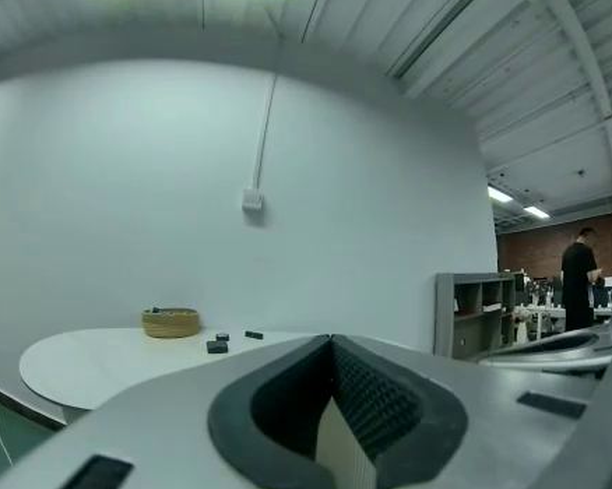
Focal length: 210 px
Along the camera's viewing axis, the small basket at (169, 324) is sixty-nine centimetres out.
The spot at (400, 116) appears at a camera distance of one hundred twenty-six centimetres.
The distance of the spot at (204, 109) from the small basket at (169, 324) is about one hundred centimetres.
From where the picture was taken, the spot at (316, 60) is about one hundred thirteen centimetres away.
The distance separating the spot at (150, 256) and the spot at (190, 309) is roughly twenty-eight centimetres.
